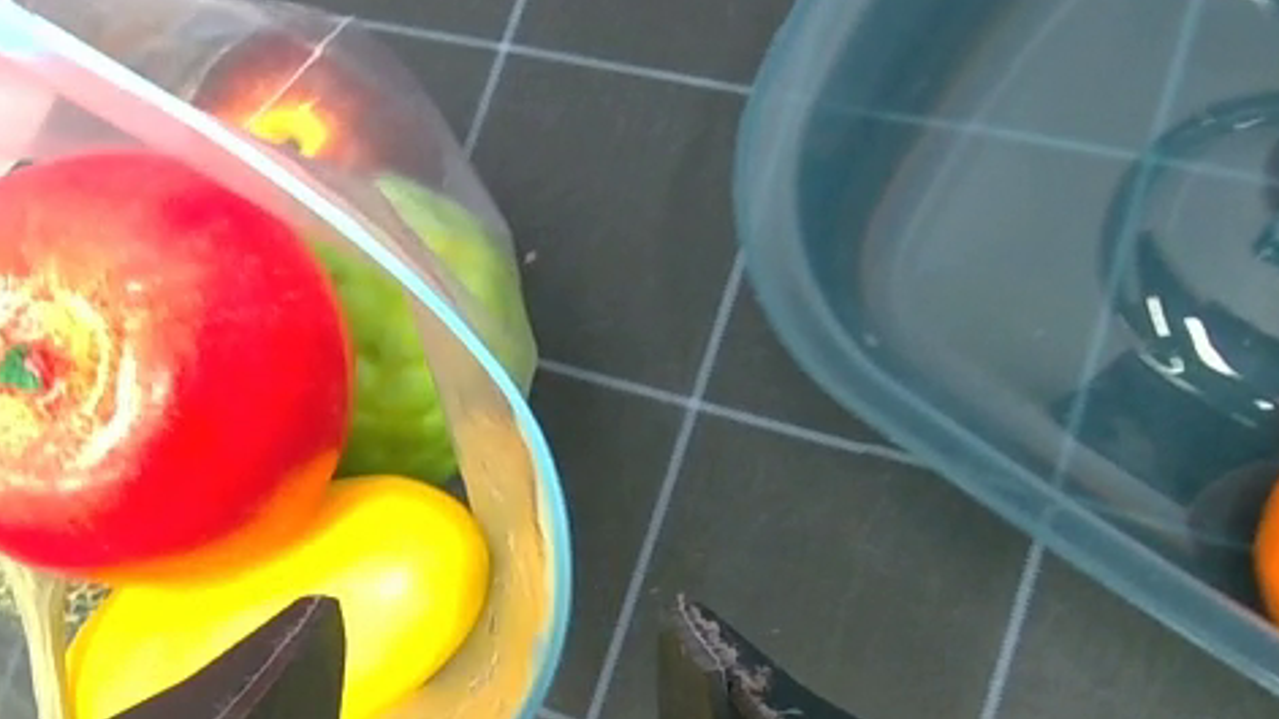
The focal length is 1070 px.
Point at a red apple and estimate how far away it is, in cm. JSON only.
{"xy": [120, 364], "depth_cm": 16.6}
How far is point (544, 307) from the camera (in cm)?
35.9
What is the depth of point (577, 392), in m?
0.351
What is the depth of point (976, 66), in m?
0.329
